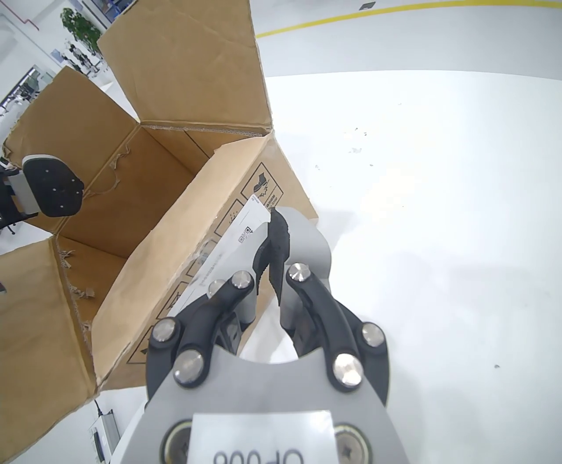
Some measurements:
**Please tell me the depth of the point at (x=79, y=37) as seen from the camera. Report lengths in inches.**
About 164.6 inches.

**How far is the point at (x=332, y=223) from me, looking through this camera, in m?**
Roughly 0.286 meters from the viewpoint.

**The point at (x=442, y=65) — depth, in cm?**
Roughly 108.0 centimeters from the viewpoint.

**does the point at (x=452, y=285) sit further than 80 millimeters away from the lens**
yes

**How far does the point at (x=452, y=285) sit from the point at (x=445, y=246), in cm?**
Close to 4.2 centimeters.

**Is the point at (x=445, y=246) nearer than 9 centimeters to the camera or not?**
no

